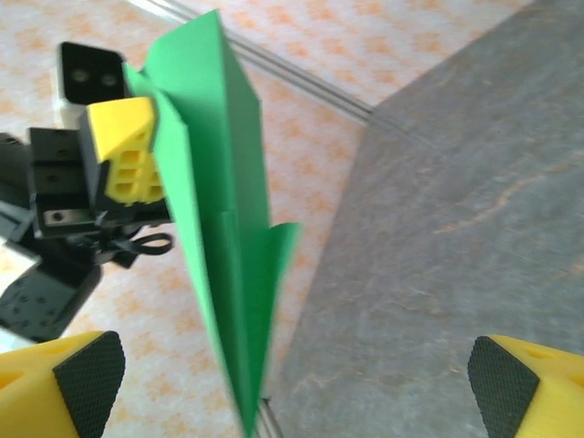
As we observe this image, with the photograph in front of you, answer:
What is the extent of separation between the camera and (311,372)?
62.3 centimetres

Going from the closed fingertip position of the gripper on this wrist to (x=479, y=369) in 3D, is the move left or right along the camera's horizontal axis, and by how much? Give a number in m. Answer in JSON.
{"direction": "right", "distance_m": 0.046}

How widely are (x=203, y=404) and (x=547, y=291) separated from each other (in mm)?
713

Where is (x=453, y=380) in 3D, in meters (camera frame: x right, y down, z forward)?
(0.153, 0.160, 0.343)

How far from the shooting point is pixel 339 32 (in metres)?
0.674

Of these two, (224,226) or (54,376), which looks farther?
(224,226)

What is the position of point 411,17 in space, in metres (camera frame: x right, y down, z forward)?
(0.187, -0.322, 0.574)

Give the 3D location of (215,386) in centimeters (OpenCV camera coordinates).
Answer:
(-17.4, 37.2, 77.3)

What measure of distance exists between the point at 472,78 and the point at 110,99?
18.80 inches

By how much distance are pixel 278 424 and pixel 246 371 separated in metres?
0.639

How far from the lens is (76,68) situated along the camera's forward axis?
0.236 m

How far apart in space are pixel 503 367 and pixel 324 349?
567mm

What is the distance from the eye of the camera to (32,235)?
29.0 centimetres

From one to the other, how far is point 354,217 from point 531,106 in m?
0.367

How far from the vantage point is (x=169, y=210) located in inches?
9.59

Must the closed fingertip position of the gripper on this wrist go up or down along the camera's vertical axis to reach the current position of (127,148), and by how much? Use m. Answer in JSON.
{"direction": "up", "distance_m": 0.070}

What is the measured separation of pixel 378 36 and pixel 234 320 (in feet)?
2.140

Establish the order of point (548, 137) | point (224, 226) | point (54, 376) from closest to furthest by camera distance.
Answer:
point (54, 376) < point (224, 226) < point (548, 137)

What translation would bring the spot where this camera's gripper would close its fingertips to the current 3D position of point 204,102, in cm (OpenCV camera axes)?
(-4.1, -8.6, 6.5)

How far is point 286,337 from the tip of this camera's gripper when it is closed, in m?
0.745

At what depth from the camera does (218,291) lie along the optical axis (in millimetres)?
133

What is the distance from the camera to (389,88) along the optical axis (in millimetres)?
781

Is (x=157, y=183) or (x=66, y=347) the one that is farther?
(x=157, y=183)

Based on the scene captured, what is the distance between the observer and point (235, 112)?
163 millimetres

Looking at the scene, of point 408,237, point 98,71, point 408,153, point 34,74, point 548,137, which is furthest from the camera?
point 34,74

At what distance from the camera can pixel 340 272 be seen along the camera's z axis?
0.666 metres

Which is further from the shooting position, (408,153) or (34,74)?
(34,74)
